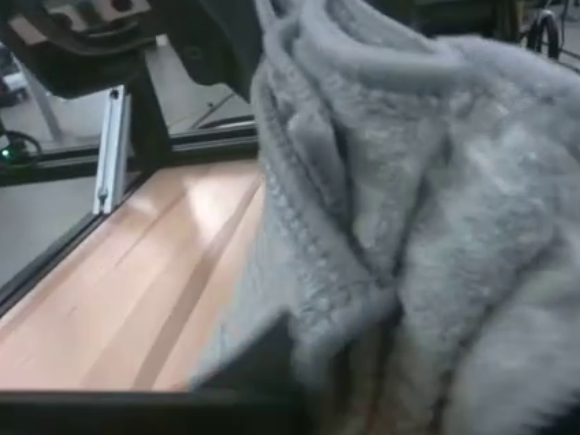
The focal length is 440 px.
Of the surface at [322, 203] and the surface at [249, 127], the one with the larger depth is the surface at [249, 127].
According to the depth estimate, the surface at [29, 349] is 280 millimetres from the camera.
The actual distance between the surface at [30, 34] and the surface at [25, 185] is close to 516 millimetres.
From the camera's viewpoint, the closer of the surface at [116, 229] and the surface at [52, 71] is the surface at [52, 71].
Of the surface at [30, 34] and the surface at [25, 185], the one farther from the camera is the surface at [25, 185].
